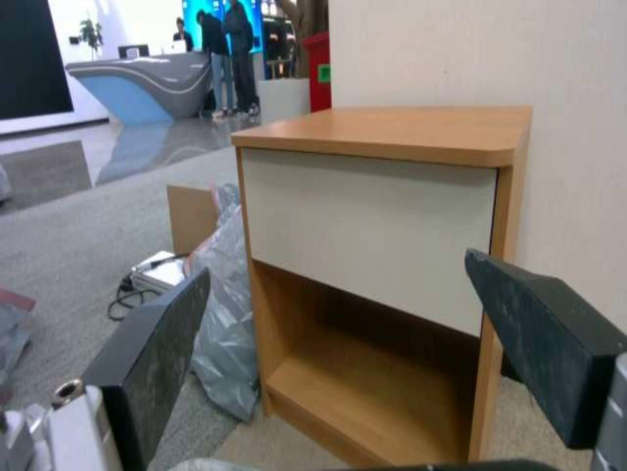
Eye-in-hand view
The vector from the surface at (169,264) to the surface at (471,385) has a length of 101.1 cm.
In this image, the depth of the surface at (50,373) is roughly 80.4 cm.
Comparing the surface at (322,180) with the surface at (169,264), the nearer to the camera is the surface at (322,180).
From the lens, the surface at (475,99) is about 61.7 cm away.
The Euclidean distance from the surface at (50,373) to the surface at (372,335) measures 81.8 cm.
